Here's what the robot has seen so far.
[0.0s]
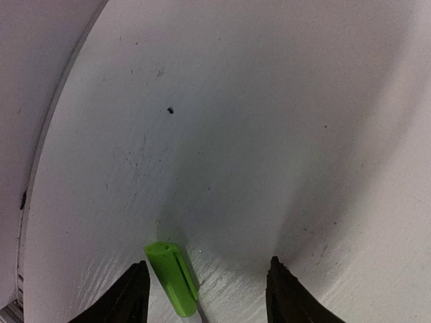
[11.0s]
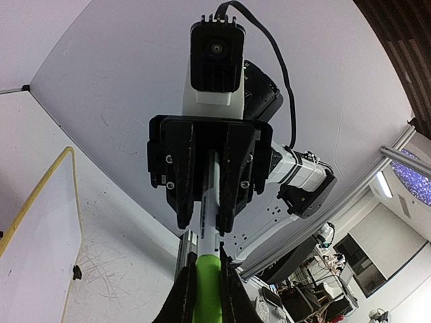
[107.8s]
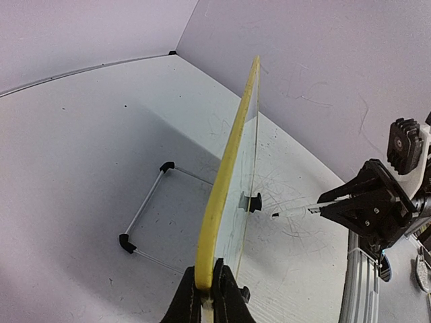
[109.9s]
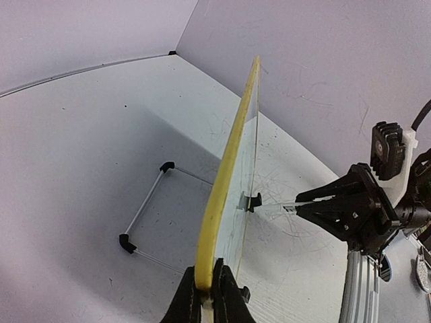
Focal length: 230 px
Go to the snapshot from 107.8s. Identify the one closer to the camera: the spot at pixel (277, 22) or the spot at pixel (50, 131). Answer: The spot at pixel (50, 131).
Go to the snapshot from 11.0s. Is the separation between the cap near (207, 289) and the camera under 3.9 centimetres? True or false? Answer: False.
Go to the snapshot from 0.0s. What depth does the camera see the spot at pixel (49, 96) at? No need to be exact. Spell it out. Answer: Ten centimetres.
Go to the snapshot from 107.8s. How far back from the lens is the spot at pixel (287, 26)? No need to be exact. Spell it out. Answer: Fifty-six centimetres.
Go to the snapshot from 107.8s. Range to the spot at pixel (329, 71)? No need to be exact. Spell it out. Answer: Fifty-five centimetres.
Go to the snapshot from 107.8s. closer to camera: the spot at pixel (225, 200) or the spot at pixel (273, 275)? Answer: The spot at pixel (225, 200).
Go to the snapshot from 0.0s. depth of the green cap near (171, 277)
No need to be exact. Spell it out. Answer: Nine centimetres.
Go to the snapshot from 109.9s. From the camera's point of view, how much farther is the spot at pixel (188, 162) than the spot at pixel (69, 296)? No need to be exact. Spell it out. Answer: Twenty-one centimetres.
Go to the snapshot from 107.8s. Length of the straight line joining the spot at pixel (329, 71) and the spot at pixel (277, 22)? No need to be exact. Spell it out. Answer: Twenty-one centimetres.
